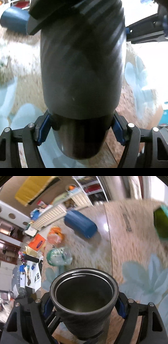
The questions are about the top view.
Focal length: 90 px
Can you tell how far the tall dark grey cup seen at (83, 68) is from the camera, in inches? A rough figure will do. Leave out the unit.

2

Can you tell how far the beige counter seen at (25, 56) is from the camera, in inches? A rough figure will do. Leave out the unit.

7

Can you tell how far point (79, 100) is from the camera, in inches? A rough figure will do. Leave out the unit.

2

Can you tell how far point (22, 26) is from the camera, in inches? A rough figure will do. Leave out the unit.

6

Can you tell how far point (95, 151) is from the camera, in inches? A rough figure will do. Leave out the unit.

4

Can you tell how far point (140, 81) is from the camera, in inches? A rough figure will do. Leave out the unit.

12

